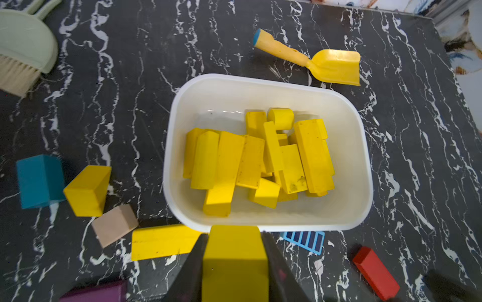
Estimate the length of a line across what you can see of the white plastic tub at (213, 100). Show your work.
Physical size ≈ 23.8 cm
Opposite edges: (165, 153), (367, 151)
Size in pixels = √((367 − 165)² + (153 − 151)²) = 202 px
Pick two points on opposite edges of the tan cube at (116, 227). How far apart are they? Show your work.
Physical size ≈ 3.0 cm
Opposite edges: (107, 212), (122, 236)
Size in pixels = √((122 − 107)² + (236 − 212)²) = 28 px
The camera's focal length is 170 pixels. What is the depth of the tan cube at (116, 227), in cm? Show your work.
Distance from the camera = focal length × physical size ÷ size in pixels = 170 × 3.0 ÷ 28 = 18.2 cm
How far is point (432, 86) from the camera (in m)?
0.355
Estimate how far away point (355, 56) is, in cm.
29.9
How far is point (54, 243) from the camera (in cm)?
19.3
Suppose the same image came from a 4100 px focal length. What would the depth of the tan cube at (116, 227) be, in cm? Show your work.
Distance from the camera = focal length × physical size ÷ size in pixels = 4100 × 3.0 ÷ 28 = 439.3 cm
